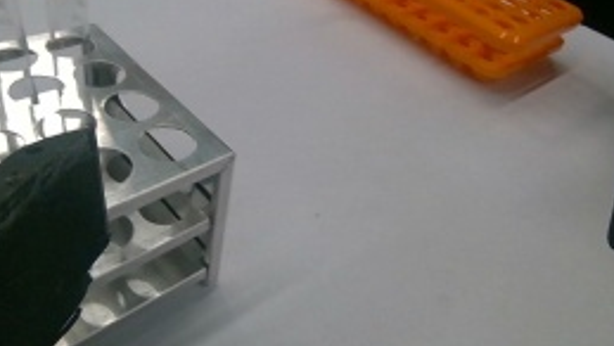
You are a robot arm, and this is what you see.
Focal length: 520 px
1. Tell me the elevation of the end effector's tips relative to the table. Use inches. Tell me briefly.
The fingertips are 4.6 inches off the table.
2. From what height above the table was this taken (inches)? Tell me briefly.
The lens's height over the table is 7.5 inches.
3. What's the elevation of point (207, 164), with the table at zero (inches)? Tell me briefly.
Point (207, 164) is 2.8 inches above the table.
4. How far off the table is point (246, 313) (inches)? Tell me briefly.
Point (246, 313) is 0.0 inches above the table.
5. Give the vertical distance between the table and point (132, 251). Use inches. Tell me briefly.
Point (132, 251) is 1.7 inches above the table.
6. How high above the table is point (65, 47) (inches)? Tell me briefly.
Measured up from the table, point (65, 47) is at 2.9 inches.
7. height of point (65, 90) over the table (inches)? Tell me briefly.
Relative to the table, the height of point (65, 90) is 2.9 inches.
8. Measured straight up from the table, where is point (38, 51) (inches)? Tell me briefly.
Point (38, 51) is 2.9 inches above the table.
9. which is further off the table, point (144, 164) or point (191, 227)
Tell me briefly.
Of point (144, 164) and point (191, 227), point (144, 164) is higher.
